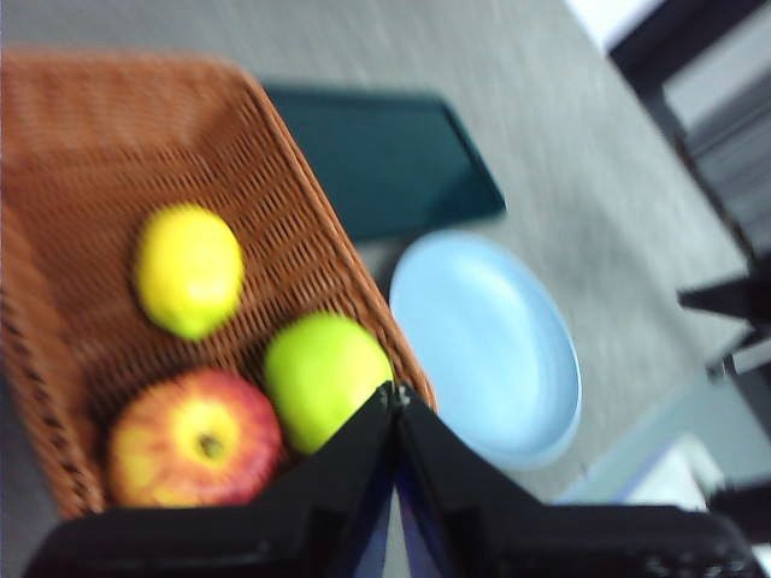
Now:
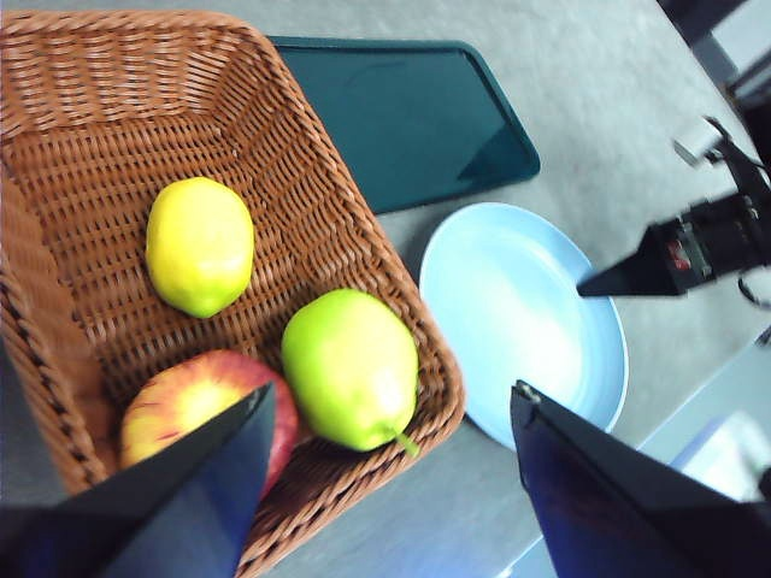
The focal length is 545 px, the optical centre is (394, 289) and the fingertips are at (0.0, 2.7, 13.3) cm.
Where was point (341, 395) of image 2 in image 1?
[322, 414]
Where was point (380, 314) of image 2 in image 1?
[359, 338]
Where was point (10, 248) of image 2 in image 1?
[9, 269]
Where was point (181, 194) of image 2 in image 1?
[171, 223]
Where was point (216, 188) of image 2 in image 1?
[206, 216]
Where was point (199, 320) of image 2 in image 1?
[182, 341]
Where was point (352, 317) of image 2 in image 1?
[333, 340]
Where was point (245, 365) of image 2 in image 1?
[231, 384]
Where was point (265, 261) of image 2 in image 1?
[247, 287]
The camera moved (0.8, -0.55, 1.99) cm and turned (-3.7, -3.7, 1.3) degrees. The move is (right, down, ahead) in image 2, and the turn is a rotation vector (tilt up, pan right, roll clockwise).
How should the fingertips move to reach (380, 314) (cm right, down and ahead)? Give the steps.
Match in image 1: (359, 338)
Lens distortion: small
Corrected for the turn = (359, 338) rotated by (3.7, 3.7, -1.3) degrees = (395, 303)
Parallax in x = 395 - 380 = 15 px
Pixels from centre = 395 - 394 = 1 px
Depth = (focal length * move right - pixels from centre * move ahead) / parallax = (545 * 0.8 - 1 * 1.99) / 15 = (436 - 1.99) / 15 = 434.01 / 15 = 28.9 cm
Right of the camera = (x - centre x) * depth / focal length = (380 - 394) * 28.9 / 545 = -0.7 cm
Down from the camera = (y - centre y) * depth / focal length = (314 - 289) * 28.9 / 545 = 1.3 cm
Offset = (right, down, depth) - fingertips = (-0.7, 1.3, 28.9) - (0.0, 2.7, 13.3) = (-0.7, -1.4, 15.6) cm
Between the fingers? no
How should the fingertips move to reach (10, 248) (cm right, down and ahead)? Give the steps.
Match in image 1: (9, 269)
Lens distortion: small
Corrected for the turn = (9, 269) rotated by (3.7, 3.7, -1.3) degrees = (57, 243)
Parallax in x = 57 - 10 = 47 px
Pixels from centre = 57 - 394 = -337 px
Depth = (focal length * move right - pixels from centre * move ahead) / parallax = (545 * 0.8 - (-337) * 1.99) / 47 = (436 - (-670.63)) / 47 = 1106.63 / 47 = 23.5 cm
Right of the camera = (x - centre x) * depth / focal length = (10 - 394) * 23.5 / 545 = -16.6 cm
Down from the camera = (y - centre y) * depth / focal length = (248 - 289) * 23.5 / 545 = -1.8 cm
Offset = (right, down, depth) - fingertips = (-16.6, -1.8, 23.5) - (0.0, 2.7, 13.3) = (-16.6, -4.5, 10.2) cm
Between the fingers? no
